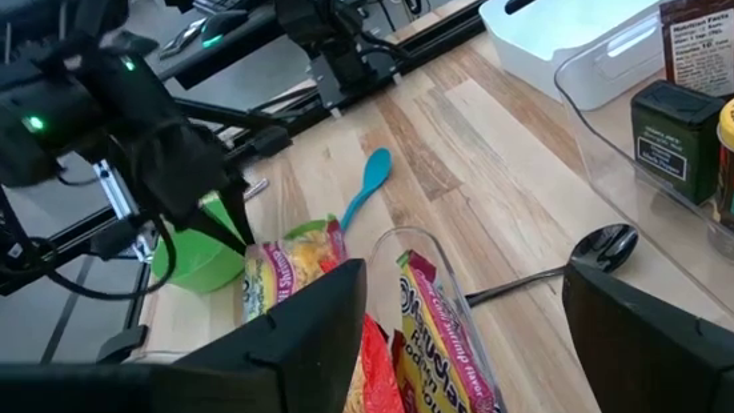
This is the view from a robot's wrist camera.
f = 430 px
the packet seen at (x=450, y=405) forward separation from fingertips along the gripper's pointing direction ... 6.8 cm.
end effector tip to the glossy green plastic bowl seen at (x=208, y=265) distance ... 41.8 cm.
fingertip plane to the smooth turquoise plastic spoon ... 40.6 cm.
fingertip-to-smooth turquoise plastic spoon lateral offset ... Left 6.9 cm.
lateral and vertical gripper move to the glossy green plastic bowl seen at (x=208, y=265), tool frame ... Left 23.8 cm / down 16.2 cm.
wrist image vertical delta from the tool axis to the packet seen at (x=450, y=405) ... Down 11.1 cm.
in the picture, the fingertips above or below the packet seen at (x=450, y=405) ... Above.
